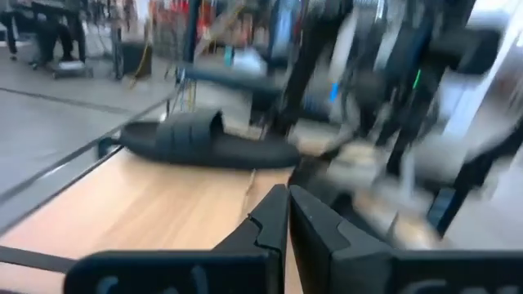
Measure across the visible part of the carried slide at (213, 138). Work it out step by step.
Actual size ≈ 26.8 cm
Edge pixels: (121, 131), (293, 145)
Apparent size = √((293 - 121)² + (145 - 131)²) = 173 px
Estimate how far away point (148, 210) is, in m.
0.289
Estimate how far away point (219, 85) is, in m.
1.159
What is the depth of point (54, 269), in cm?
21.0
